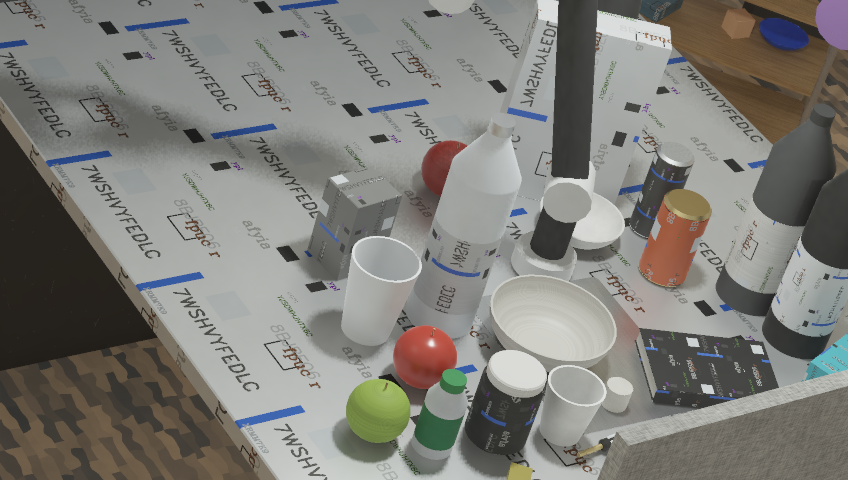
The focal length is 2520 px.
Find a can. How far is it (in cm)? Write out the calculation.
Position in the image: (660, 183)
Edges: (643, 237), (679, 144)
Apparent size = sqrt((679 - 643)**2 + (237 - 144)**2) = 100 px
Real size ~ 14.1 cm
Depth = focal length * real size / apparent size = 2520 * 14.1 / 100 = 355.3 cm
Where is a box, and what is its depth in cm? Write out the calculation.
Position in the image: (351, 217)
Edges: (311, 254), (385, 180)
Apparent size = sqrt((385 - 311)**2 + (254 - 180)**2) = 105 px
Real size ~ 13.9 cm
Depth = focal length * real size / apparent size = 2520 * 13.9 / 105 = 333.6 cm
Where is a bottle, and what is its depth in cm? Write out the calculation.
Position in the image: (778, 214)
Edges: (753, 193), (807, 220)
Apparent size = sqrt((807 - 753)**2 + (220 - 193)**2) = 60 px
Real size ~ 7.9 cm
Depth = focal length * real size / apparent size = 2520 * 7.9 / 60 = 331.8 cm
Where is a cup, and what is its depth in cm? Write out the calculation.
Position in the image: (570, 404)
Edges: (566, 446), (580, 367)
Apparent size = sqrt((580 - 566)**2 + (446 - 367)**2) = 80 px
Real size ~ 9.8 cm
Depth = focal length * real size / apparent size = 2520 * 9.8 / 80 = 308.7 cm
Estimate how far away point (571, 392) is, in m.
3.08
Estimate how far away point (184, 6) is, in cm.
361.3
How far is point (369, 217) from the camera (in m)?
3.16
